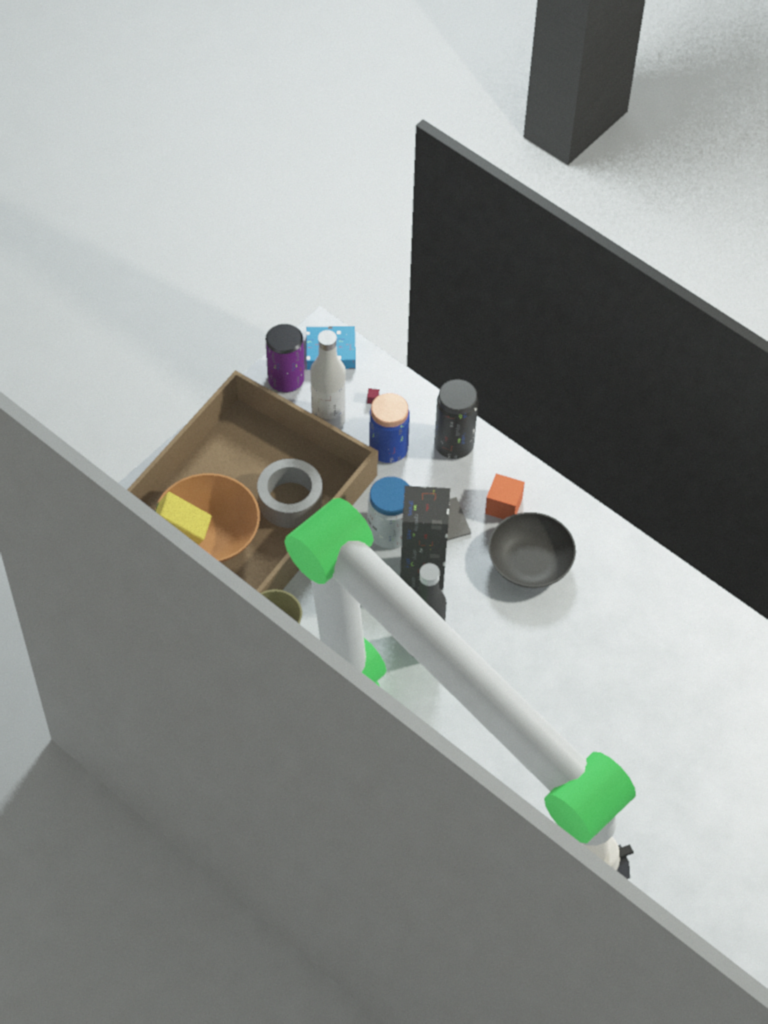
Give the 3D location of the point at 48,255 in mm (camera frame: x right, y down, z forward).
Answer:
(-750, -574, 4582)

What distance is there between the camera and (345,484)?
3430 millimetres

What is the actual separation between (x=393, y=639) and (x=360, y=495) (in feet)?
0.94

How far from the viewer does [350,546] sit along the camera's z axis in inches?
113.61

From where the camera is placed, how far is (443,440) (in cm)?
350.9

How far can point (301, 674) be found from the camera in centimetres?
277.7

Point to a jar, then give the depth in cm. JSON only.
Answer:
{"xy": [389, 427], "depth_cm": 345.5}

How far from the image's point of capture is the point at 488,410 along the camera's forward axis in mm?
4123

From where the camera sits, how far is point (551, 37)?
4.48 m

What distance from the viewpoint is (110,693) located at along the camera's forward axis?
11.341ft

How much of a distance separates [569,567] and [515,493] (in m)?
0.16

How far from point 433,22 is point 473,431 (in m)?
1.83

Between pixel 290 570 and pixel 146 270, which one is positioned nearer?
pixel 290 570

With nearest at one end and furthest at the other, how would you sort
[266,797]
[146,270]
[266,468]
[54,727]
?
[266,797] < [266,468] < [54,727] < [146,270]

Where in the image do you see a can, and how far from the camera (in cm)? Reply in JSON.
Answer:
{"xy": [285, 357], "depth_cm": 353.2}

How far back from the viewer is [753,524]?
12.258 feet

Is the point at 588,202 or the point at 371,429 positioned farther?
the point at 588,202

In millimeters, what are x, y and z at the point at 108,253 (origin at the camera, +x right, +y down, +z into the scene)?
(-617, -579, 4587)

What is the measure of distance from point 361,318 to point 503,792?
2.07 meters
